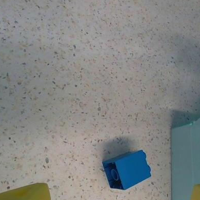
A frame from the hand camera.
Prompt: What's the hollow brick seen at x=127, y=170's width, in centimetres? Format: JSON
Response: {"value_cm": 3.4}

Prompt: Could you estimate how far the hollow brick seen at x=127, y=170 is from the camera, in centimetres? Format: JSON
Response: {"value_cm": 21.0}

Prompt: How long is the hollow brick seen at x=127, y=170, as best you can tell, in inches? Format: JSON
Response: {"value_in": 1.9}

